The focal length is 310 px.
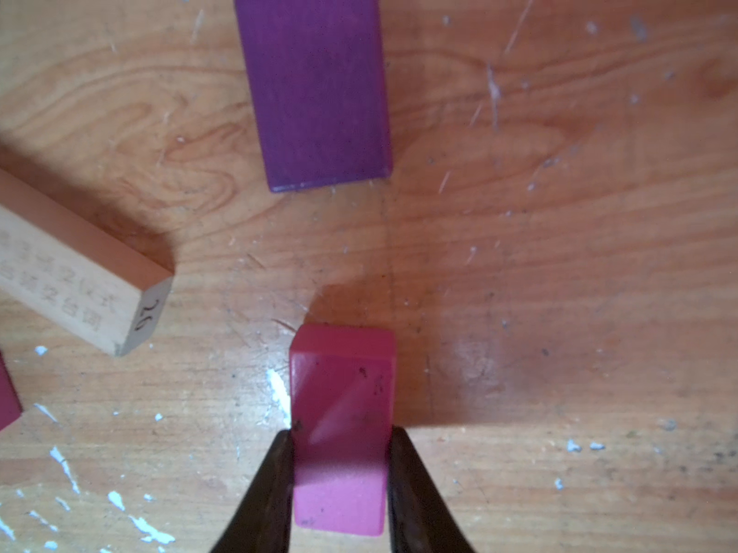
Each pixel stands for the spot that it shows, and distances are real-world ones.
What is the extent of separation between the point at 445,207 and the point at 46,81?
0.12 m

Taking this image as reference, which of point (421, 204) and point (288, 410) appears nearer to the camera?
point (421, 204)

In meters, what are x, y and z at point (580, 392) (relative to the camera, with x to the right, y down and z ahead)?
(0.063, 0.033, 0.101)

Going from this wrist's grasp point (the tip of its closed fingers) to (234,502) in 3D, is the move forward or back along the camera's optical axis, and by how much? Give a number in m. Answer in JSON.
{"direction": "forward", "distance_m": 0.025}

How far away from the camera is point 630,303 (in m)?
0.09

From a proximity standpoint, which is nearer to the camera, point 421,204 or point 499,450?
point 421,204

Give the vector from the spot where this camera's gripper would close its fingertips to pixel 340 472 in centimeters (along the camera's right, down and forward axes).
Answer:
(0.0, 0.3, -0.7)

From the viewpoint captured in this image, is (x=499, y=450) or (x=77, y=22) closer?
(x=77, y=22)

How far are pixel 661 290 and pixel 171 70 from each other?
5.57 inches

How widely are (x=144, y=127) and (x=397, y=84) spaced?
70mm

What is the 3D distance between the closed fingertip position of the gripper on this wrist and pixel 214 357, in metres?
0.05

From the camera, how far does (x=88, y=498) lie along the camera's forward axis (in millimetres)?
125

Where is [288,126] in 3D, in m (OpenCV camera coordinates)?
(-0.018, -0.031, 0.067)

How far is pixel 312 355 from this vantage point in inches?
3.15

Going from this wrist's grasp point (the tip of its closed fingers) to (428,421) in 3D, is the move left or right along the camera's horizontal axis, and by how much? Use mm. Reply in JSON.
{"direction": "right", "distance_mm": 27}

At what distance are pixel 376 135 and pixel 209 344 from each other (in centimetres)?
8.2

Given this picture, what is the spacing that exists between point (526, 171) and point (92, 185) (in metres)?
0.12

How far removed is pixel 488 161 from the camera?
8.2 cm

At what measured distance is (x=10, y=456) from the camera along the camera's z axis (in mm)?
120

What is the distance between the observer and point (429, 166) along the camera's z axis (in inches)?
3.23

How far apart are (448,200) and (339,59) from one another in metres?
0.04

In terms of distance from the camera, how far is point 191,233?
89mm

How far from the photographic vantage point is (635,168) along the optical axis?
0.08 meters

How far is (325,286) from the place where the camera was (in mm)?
93

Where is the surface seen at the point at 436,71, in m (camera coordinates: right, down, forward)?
(0.016, -0.046, 0.076)
